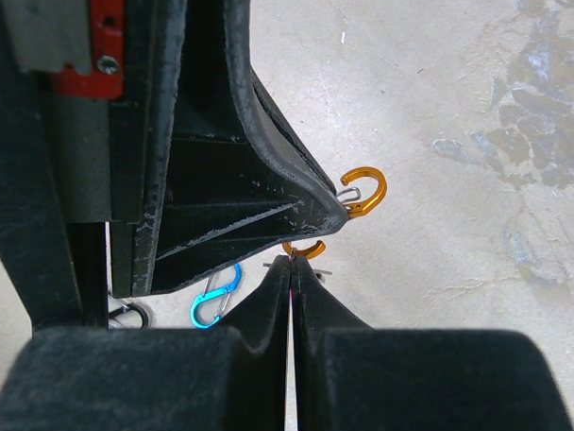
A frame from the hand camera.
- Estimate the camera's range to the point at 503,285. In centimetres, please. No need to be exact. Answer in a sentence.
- The camera sees the point at 503,285 at a depth of 23 cm.
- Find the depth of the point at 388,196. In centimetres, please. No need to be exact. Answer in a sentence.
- From the viewpoint of this photo, the point at 388,196 is 25 cm away.
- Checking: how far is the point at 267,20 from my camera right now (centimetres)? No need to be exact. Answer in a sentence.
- Along the camera's viewing axis, the point at 267,20 is 29 cm out.
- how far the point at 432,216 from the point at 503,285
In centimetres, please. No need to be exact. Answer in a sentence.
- The point at 503,285 lies at a distance from the point at 432,216 of about 6 cm.
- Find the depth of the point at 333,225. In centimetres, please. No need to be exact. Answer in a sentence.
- The estimated depth of the point at 333,225 from the camera is 15 cm.
